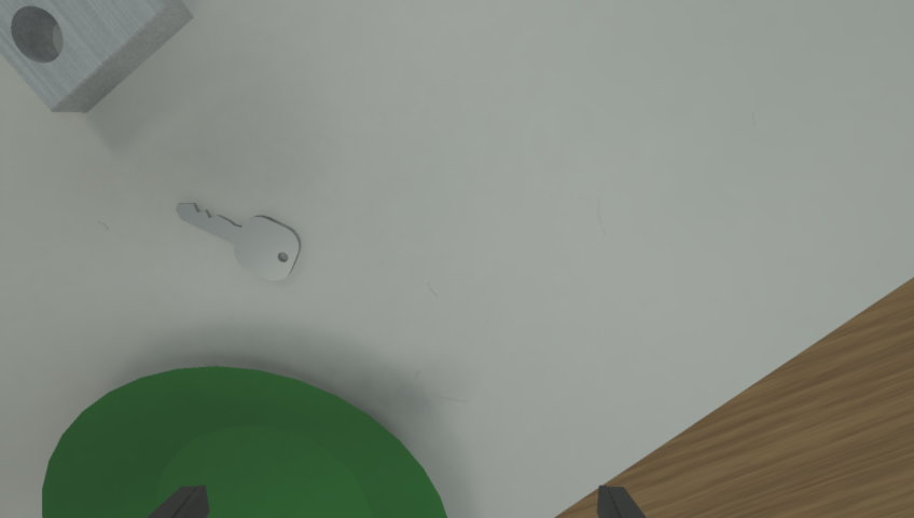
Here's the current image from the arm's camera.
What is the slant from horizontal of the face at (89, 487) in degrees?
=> 26
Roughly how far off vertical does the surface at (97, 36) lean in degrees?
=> 90
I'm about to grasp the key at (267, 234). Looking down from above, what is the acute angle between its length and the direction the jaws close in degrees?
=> 27
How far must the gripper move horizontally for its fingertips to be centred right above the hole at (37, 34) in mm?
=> 163
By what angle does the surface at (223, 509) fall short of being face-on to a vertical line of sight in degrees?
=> 0
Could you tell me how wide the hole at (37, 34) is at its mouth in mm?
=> 16
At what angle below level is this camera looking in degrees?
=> 73
